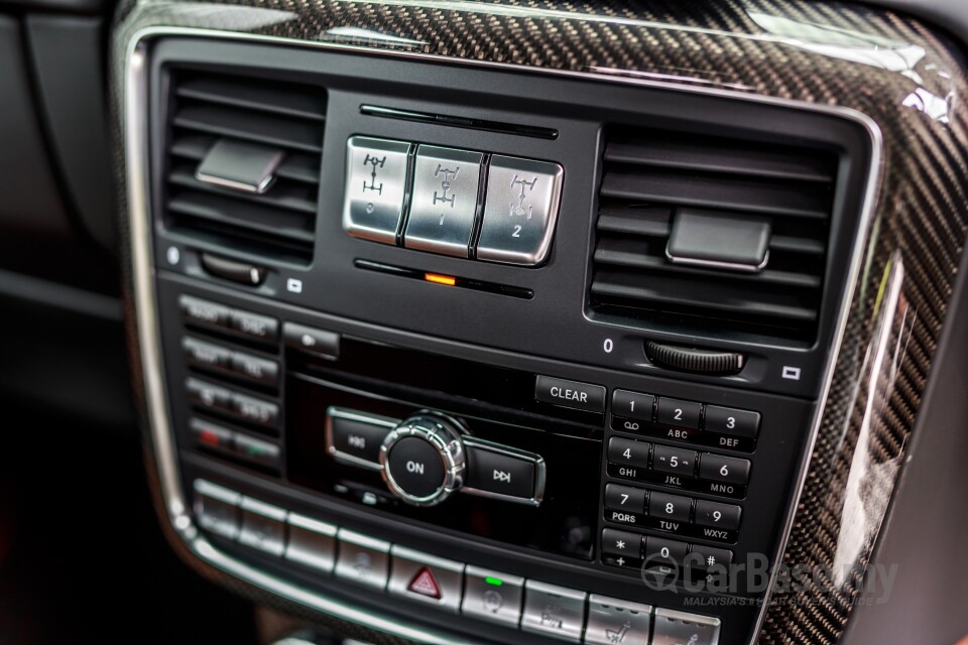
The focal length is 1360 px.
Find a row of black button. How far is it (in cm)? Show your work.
Position in the image: (685, 420)
Edge pixels: (612, 408), (758, 432)
Size in pixels = √((758 - 612)² + (432 - 408)²) = 148 px
Physical size ≈ 5.1 cm
Distance from the camera = focal length × physical size / size in pixels = 1360 × 5.1 / 148 = 46.9 cm
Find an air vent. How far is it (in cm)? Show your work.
Position in the image: (712, 192)
Edge pixels: (599, 219), (825, 247)
Size in pixels = √((825 - 599)² + (247 - 219)²) = 228 px
Physical size ≈ 7.6 cm
Distance from the camera = focal length × physical size / size in pixels = 1360 × 7.6 / 228 = 45.3 cm
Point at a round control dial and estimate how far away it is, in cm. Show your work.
Position in the image: (424, 460)
Edge pixels: (412, 504), (435, 414)
Size in pixels = √((435 - 412)² + (504 - 414)²) = 93 px
Physical size ≈ 3.4 cm
Distance from the camera = focal length × physical size / size in pixels = 1360 × 3.4 / 93 = 49.7 cm
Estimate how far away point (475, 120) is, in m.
0.47
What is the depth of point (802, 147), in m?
0.44
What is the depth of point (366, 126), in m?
0.49
